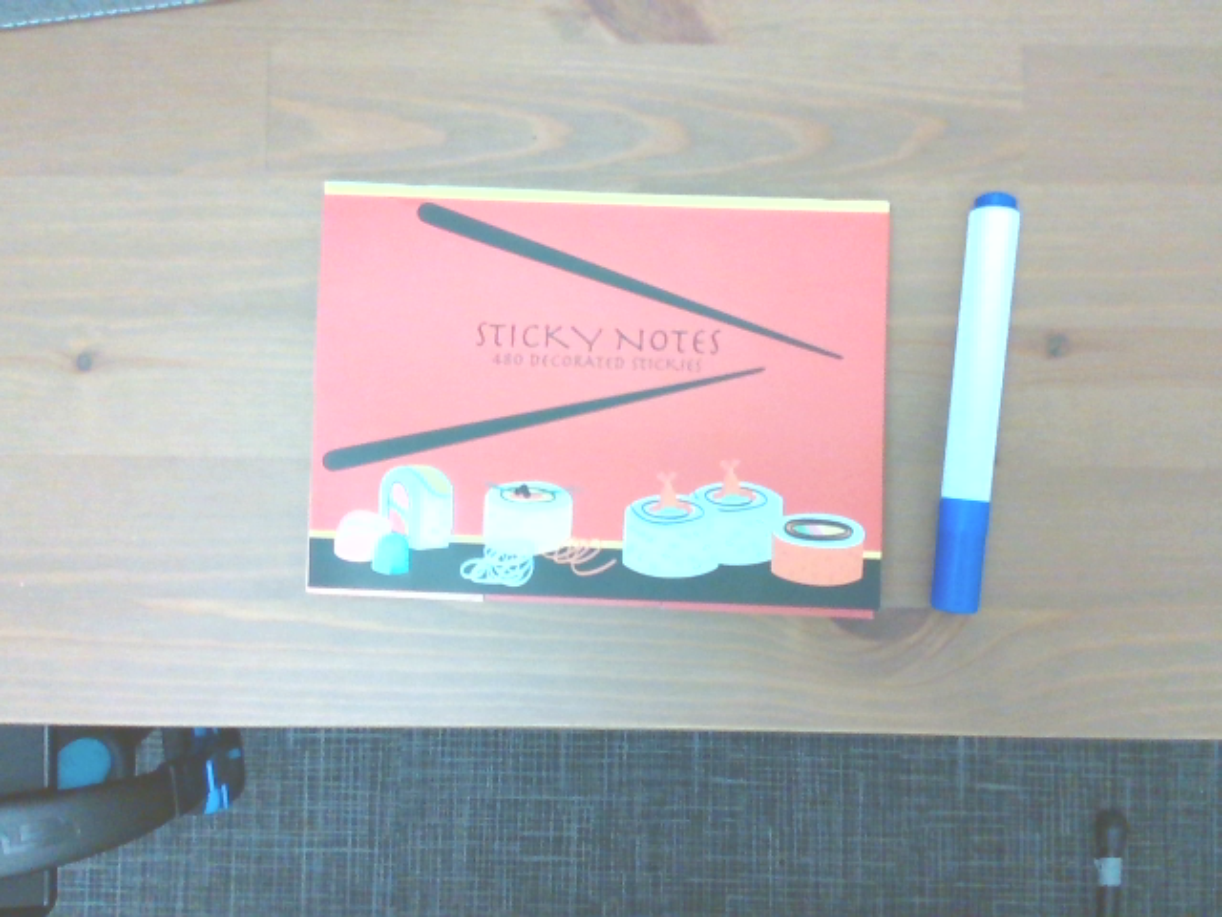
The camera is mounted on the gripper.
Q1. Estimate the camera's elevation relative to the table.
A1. Roughly 37.0 cm.

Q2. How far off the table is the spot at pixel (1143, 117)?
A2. Roughly 0.0 cm.

